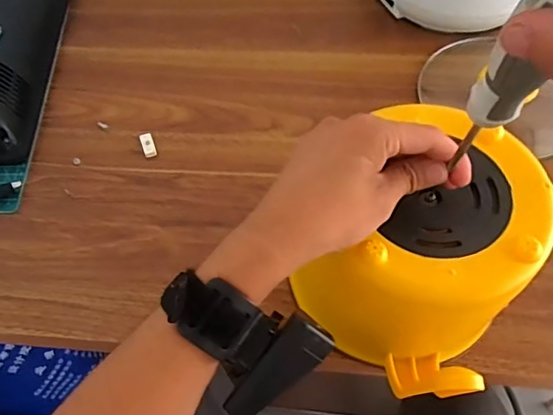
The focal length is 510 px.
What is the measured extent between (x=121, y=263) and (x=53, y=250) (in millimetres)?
68

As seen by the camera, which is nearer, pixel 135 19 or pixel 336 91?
pixel 336 91

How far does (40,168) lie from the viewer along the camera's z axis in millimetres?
493

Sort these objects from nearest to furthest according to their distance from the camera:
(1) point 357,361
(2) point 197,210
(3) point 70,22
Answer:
1. (1) point 357,361
2. (2) point 197,210
3. (3) point 70,22

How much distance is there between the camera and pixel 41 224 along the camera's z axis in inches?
18.21

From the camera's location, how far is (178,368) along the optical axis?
0.833 feet

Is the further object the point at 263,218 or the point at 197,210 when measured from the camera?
the point at 197,210

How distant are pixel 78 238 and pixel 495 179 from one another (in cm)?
34.3

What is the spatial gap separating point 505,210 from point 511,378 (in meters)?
0.149

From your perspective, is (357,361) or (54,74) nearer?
(357,361)

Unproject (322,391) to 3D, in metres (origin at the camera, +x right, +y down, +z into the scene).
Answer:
(0.095, 0.385, 1.063)

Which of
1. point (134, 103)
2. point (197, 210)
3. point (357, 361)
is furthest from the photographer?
point (134, 103)

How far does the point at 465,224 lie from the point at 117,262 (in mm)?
282

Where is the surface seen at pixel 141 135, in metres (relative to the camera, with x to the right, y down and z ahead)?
(-0.137, -0.073, 0.515)

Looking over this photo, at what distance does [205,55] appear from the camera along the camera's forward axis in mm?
599

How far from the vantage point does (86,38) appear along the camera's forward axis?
602 millimetres

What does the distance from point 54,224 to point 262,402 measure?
284mm

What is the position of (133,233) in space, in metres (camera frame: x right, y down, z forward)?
(-0.133, 0.024, 0.464)

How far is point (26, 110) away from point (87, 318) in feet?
0.782

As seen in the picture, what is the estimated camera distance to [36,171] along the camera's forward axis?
491 mm

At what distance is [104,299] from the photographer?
1.397ft

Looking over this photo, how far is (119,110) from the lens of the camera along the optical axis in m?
0.541

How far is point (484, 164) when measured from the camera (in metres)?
0.369
